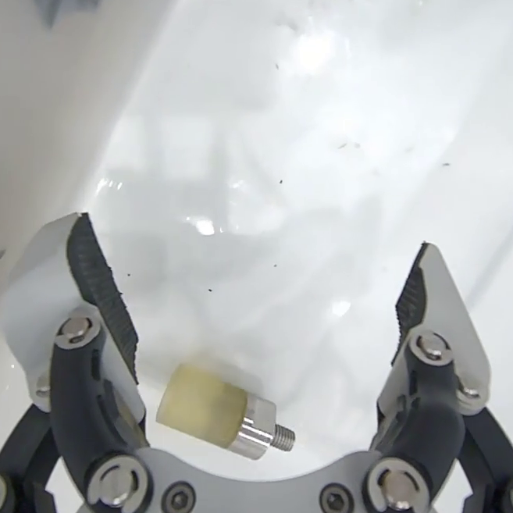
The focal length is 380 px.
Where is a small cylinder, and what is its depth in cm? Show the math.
Pixel: (217, 418)
Opposite edges: (217, 446), (240, 388)
Size in the image = √((240 - 217)² + (446 - 388)²) = 62 px
Physical size ≈ 2.6 cm
Depth = focal length × physical size / size in the image = 380 × 2.6 / 62 = 15.9 cm
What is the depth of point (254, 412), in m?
0.163
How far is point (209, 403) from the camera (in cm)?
15.8
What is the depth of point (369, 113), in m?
0.151
